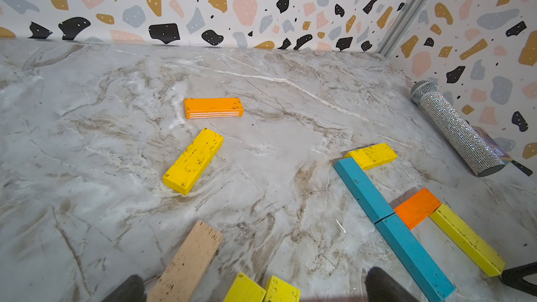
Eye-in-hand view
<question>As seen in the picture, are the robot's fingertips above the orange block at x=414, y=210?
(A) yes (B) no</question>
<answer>B</answer>
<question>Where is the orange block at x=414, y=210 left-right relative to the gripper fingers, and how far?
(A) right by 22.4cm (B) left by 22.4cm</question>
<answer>A</answer>
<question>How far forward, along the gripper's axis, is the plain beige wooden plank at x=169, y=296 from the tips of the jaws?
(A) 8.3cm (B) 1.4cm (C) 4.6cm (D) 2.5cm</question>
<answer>C</answer>
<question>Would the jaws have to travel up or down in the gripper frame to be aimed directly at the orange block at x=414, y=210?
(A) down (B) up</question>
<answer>A</answer>
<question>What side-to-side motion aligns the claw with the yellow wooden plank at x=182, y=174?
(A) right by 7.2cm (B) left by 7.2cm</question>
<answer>B</answer>
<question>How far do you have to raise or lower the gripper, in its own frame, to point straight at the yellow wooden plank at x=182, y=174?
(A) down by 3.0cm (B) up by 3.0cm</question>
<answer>A</answer>
